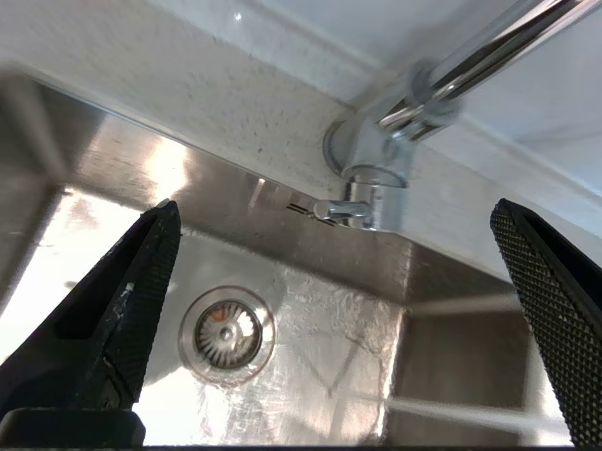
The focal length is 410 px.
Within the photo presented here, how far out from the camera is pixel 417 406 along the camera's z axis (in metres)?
0.518

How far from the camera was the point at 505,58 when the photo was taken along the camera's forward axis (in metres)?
0.226

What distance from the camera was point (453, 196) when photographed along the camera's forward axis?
40.7cm

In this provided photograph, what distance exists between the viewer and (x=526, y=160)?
1.379ft

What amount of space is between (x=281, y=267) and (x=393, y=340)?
0.663ft

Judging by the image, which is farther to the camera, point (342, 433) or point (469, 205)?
point (342, 433)

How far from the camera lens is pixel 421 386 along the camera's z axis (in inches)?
20.80

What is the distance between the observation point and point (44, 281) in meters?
0.451

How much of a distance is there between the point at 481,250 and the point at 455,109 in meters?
0.187

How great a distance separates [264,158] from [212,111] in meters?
0.053

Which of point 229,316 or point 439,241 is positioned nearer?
point 439,241

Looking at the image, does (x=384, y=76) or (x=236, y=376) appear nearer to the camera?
(x=384, y=76)

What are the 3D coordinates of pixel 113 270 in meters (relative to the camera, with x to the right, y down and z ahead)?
(-0.040, 0.010, 0.088)

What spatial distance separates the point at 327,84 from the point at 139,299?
0.302 metres

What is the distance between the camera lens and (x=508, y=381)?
43.0 cm

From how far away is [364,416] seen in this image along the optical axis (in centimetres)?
57.8

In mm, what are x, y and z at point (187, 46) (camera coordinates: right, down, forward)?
(-84, -132, 303)

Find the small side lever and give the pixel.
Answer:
(341, 210)
